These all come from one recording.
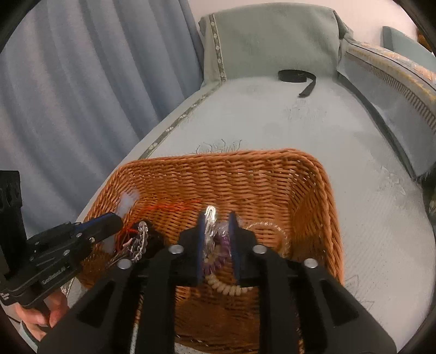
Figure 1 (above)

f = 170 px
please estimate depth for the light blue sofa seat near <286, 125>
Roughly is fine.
329 millimetres
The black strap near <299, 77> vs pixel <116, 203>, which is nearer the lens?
Pixel <116, 203>
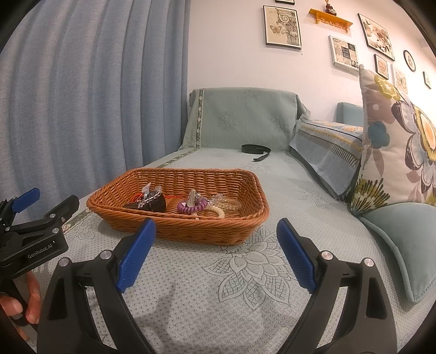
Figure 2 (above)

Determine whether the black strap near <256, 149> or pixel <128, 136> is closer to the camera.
Pixel <128, 136>
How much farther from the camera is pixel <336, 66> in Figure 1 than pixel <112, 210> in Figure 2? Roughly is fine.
329 millimetres
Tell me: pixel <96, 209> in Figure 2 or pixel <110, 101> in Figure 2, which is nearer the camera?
Pixel <96, 209> in Figure 2
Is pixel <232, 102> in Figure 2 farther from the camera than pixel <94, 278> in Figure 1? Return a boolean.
True
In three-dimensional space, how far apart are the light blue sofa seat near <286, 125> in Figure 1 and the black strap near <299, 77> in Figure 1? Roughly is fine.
472 millimetres
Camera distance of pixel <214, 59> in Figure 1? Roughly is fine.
773 millimetres
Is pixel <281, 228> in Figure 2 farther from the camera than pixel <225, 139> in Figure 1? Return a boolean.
False
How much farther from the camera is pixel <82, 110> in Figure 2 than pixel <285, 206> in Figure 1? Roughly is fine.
210 millimetres
